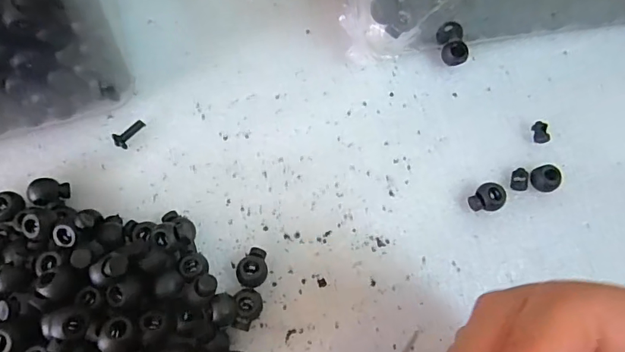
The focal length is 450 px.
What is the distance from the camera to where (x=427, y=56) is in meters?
0.285

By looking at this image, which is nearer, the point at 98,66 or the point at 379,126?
the point at 98,66

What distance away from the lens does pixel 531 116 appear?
0.274 m

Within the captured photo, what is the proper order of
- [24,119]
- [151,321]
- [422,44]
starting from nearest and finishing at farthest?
[151,321] → [24,119] → [422,44]

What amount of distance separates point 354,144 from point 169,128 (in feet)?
0.356

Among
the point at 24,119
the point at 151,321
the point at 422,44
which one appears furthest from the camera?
the point at 422,44

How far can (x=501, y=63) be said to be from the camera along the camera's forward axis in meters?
0.287

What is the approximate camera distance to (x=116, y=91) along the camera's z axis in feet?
0.826

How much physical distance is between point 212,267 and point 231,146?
0.227ft

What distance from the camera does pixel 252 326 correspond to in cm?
22.6

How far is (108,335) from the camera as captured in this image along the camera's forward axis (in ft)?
0.635

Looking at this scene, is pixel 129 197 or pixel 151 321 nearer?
pixel 151 321

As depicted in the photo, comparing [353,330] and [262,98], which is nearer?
[353,330]

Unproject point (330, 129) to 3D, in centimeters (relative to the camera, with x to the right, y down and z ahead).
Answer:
(1.1, -2.8, 26.7)

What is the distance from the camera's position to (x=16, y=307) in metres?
0.197

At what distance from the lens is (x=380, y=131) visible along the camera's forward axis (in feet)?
0.879

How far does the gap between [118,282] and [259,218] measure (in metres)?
0.076

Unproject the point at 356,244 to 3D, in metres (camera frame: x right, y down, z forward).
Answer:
(0.024, 0.037, 0.244)

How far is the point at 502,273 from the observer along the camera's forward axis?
0.798 ft

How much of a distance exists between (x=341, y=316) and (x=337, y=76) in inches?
5.59

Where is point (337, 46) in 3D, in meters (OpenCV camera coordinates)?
(0.016, -0.082, 0.285)

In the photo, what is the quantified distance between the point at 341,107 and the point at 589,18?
6.89 inches

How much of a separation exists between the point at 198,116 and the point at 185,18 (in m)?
0.071
